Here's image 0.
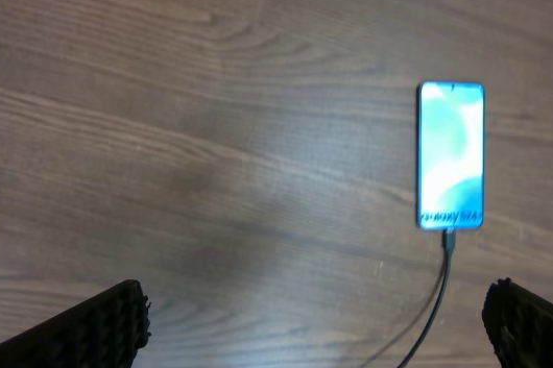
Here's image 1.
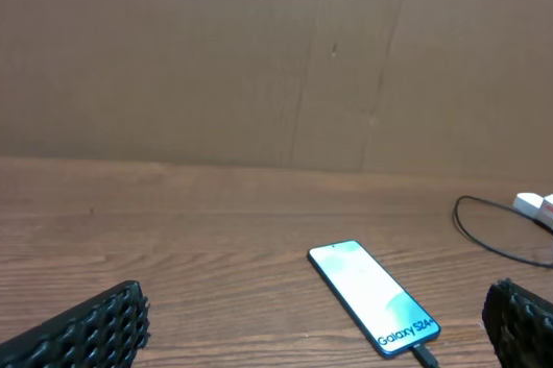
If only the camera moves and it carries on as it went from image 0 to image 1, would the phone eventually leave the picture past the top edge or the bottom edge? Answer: The bottom edge.
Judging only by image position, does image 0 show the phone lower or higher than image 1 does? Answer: Higher.
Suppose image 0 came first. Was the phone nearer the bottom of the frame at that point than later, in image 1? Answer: No.
